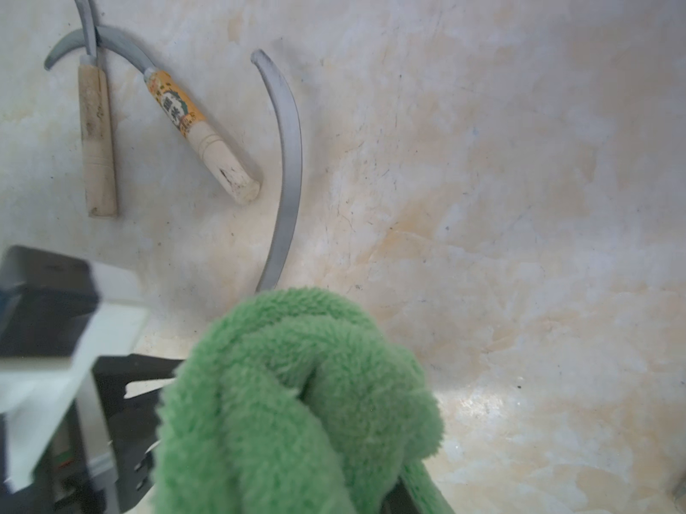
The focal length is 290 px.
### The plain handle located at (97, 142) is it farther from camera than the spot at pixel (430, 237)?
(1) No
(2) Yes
(2) Yes

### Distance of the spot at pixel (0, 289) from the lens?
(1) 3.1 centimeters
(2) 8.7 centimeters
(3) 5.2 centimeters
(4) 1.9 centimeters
(2) 8.7 centimeters

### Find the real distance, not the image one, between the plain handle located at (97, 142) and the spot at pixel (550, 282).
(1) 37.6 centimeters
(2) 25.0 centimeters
(1) 37.6 centimeters

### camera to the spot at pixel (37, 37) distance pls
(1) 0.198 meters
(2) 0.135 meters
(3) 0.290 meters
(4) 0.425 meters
(3) 0.290 meters

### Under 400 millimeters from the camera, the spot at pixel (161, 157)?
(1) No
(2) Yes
(2) Yes

